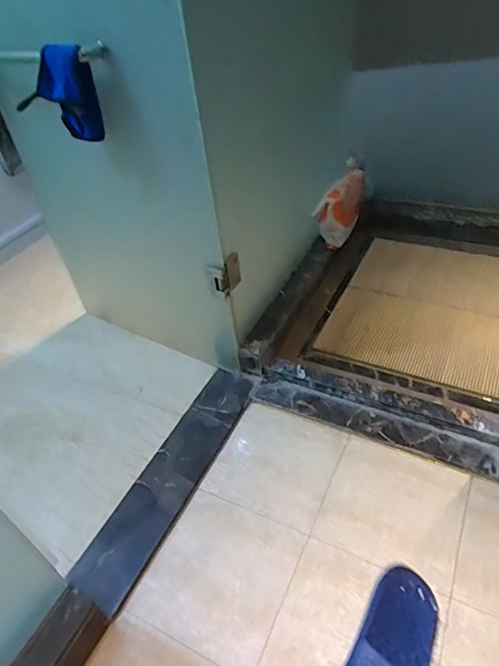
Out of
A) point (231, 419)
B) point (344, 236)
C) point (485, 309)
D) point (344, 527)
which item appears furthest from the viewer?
point (344, 236)

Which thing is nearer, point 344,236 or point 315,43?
point 315,43

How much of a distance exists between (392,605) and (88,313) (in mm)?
1370

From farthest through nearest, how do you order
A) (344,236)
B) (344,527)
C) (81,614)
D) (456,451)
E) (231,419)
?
(344,236)
(231,419)
(456,451)
(344,527)
(81,614)

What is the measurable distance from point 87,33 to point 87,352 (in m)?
0.870

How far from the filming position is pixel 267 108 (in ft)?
3.625

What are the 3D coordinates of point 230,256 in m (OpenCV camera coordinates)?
(-0.047, -0.189, 1.156)

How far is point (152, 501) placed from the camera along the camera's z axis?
1.110m

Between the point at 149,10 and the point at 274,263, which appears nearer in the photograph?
the point at 149,10

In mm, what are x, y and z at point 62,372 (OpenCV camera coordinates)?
(-576, 123, 1433)

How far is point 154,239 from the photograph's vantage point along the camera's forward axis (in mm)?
1594

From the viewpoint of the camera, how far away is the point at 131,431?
4.077 feet

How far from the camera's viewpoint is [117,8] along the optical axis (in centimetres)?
97.7

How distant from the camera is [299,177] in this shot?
1.334m

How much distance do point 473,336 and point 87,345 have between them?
1.196 metres

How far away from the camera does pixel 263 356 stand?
132.7 centimetres

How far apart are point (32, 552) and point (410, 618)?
2.084 ft

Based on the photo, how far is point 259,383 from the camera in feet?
4.379

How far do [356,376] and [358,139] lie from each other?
3.302ft

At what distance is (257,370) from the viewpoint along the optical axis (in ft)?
4.414

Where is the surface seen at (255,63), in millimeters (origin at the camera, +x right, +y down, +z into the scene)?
(14, -592, 1026)

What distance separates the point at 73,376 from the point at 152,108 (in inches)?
31.26

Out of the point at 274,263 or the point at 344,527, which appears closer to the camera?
the point at 344,527
